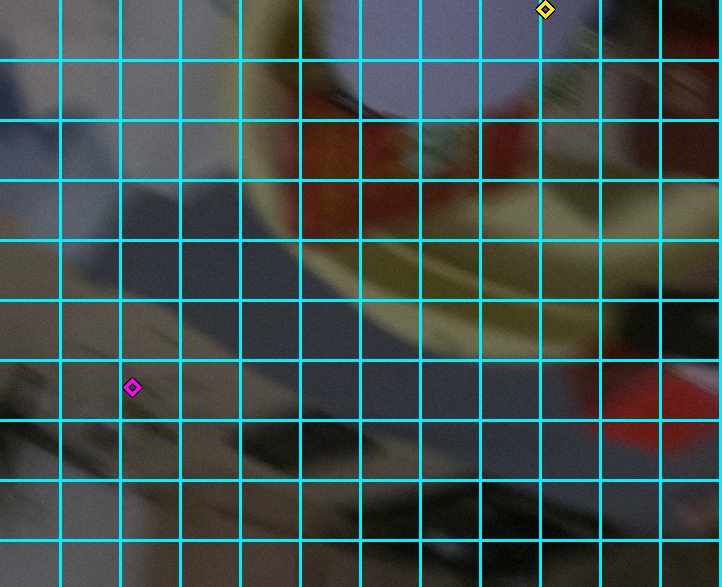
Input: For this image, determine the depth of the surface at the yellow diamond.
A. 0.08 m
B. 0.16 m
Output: A.
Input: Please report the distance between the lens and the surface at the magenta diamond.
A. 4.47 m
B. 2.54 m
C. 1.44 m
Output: C.
